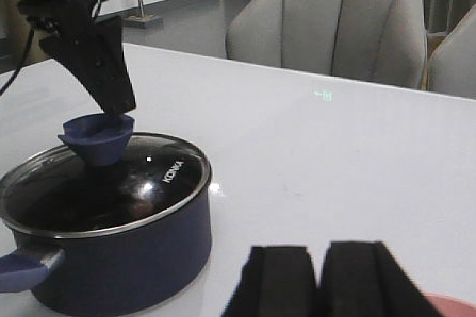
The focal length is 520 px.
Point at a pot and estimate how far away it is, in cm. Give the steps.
Pixel: (113, 237)
Endpoints: (89, 164), (89, 316)
Size in pixels = 316 - 164 = 152 px
Actual size ≈ 12.2 cm
Depth = focal length × actual size / size in pixels = 520 × 12.2 / 152 = 41.7 cm
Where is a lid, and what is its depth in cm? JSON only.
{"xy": [56, 196], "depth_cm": 41.3}
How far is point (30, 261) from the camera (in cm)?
37.0
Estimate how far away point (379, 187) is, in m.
0.611
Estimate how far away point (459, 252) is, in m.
0.504
